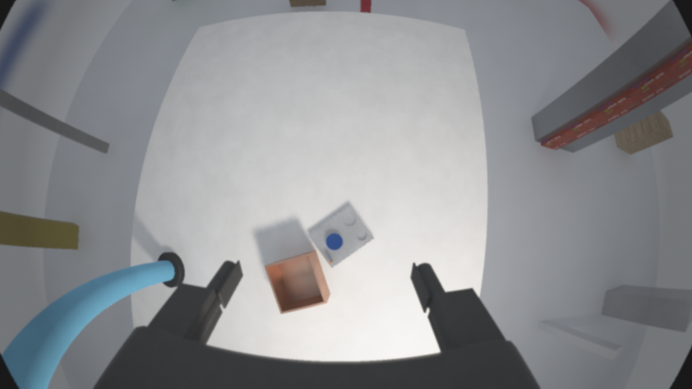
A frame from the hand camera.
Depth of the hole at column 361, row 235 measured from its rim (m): 0.005
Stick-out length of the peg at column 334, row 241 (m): 0.010
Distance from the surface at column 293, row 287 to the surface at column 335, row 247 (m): 0.124
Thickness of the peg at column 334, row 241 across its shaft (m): 0.033
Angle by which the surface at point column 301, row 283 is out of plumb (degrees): 90
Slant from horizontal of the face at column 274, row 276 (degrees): 90
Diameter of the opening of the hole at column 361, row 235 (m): 0.020
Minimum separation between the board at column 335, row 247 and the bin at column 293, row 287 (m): 0.006
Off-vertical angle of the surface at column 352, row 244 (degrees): 90
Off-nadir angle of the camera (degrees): 9
